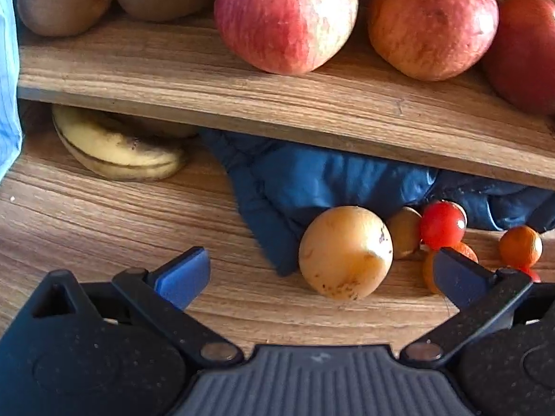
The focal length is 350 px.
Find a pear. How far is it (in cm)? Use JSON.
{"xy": [345, 254], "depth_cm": 15.4}
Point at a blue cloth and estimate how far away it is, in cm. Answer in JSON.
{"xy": [319, 183], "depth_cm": 17.3}
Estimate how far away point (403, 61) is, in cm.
16.4
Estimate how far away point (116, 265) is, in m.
0.161
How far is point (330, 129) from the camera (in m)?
0.154
